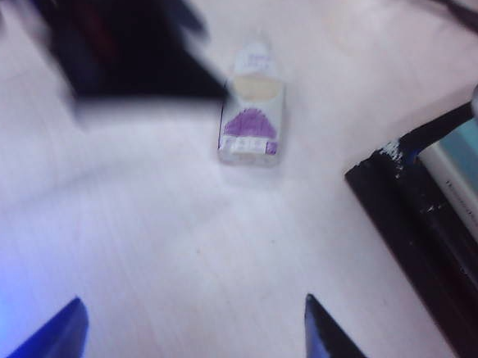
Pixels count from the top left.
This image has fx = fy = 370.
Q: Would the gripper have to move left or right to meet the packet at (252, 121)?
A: right
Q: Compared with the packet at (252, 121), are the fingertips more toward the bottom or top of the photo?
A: bottom
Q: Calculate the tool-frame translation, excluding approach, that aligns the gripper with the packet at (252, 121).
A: right 1.9 cm, then down 5.5 cm
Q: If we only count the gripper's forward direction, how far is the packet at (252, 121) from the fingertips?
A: 22.5 cm
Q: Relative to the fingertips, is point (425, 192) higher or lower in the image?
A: higher
